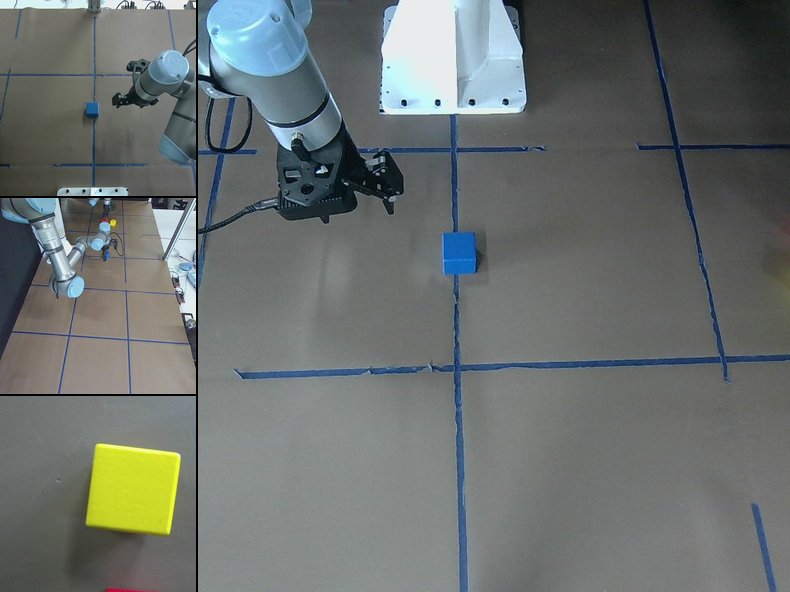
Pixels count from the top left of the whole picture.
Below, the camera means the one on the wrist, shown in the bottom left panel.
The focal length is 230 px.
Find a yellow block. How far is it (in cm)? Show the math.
Position in the image: (133, 490)
Edge pixels: (90, 484), (176, 495)
Size in pixels = √((176 - 90)² + (495 - 484)²) = 87 px
True size ≈ 4.9 cm
Depth = focal length × true size / size in pixels = 230 × 4.9 / 87 = 13.0 cm
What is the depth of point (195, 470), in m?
0.179
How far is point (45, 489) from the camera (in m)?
0.181
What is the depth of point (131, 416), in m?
0.177
